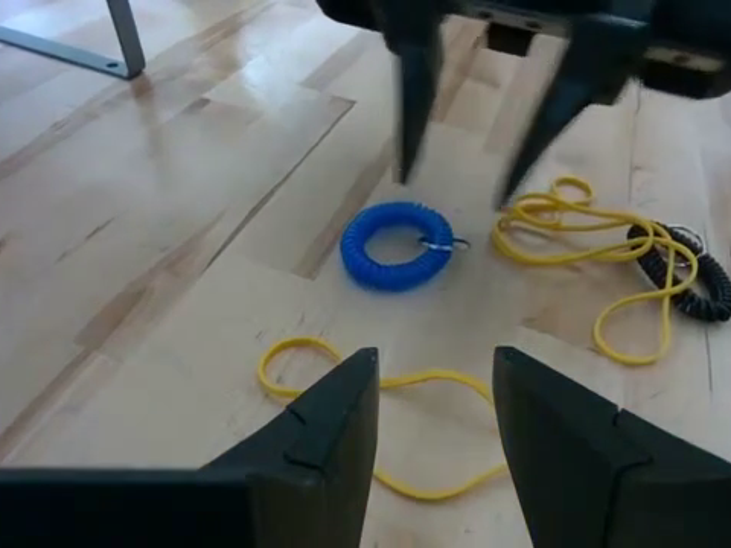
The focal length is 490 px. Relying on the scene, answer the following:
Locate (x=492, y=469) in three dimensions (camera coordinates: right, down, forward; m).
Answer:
(0.042, 0.064, 0.159)

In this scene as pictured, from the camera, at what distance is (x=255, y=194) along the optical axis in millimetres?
254

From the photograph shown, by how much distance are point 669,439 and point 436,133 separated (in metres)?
0.27

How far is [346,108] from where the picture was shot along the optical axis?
0.32m

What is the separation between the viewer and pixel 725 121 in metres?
0.35

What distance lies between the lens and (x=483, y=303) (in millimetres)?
210

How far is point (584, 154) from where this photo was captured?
0.30m

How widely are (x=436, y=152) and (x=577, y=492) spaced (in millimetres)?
247

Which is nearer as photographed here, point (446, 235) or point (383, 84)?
point (446, 235)

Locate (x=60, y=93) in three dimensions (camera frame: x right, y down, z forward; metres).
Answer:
(-0.186, -0.110, 0.311)

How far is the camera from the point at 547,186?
0.27 metres

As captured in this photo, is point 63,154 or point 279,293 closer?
point 279,293

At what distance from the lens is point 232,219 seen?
9.42 inches

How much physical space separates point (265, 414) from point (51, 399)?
72 millimetres

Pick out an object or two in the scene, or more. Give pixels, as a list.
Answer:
- ring (398, 248)

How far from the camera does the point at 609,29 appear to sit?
16.4cm

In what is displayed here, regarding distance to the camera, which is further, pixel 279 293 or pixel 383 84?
pixel 383 84

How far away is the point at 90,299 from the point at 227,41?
10.16 inches
